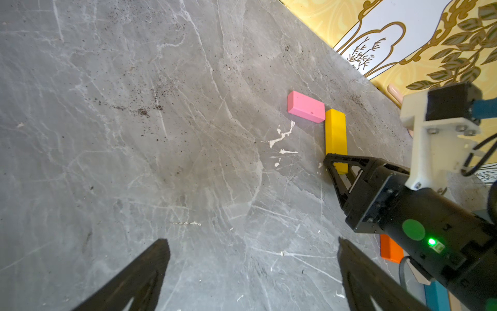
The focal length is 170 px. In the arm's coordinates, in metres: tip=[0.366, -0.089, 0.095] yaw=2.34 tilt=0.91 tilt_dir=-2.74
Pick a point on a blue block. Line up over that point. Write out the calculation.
Blue block: pixel (435, 292)
Going straight down, the gripper lands at: (212, 236)
Error right in the picture ≈ 0.334 m
Error up in the picture ≈ -0.079 m
Picture right, in the arm's axes = (cos(yaw), sin(yaw)) = (cos(2.34), sin(2.34)) = (-0.696, 0.718)
Picture up, in the arm's axes = (-sin(yaw), cos(yaw)) = (-0.718, -0.696)
Move = error right × picture right + error up × picture up = 0.334 × (-0.696, 0.718) + (-0.079) × (-0.718, -0.696) = (-0.176, 0.295) m
New position = tip + move = (0.366, -0.089) + (-0.176, 0.295) = (0.190, 0.206) m
Distance to move = √((-0.176)² + 0.295²) = 0.344 m
Already lined up (within 0.02 m)? 0.344 ≥ 0.02, so no
